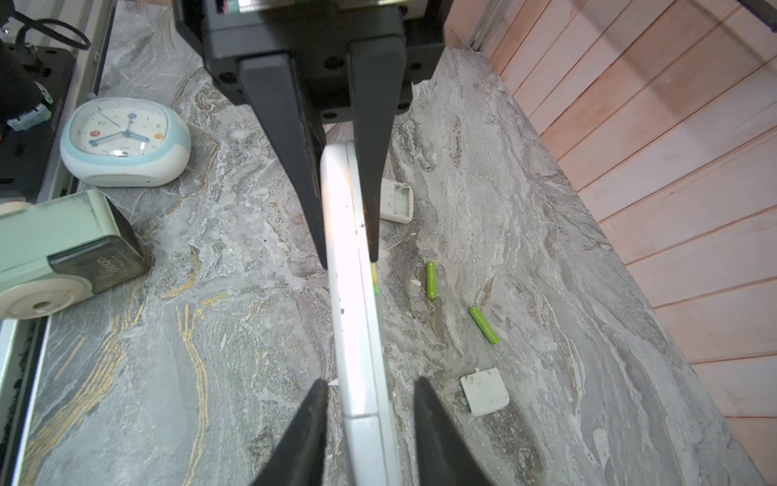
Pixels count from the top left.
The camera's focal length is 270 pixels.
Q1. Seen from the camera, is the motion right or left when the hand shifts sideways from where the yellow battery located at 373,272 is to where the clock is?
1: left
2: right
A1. 1

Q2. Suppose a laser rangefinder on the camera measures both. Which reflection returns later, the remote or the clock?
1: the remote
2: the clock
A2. 2

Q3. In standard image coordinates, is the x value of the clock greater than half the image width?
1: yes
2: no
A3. 2

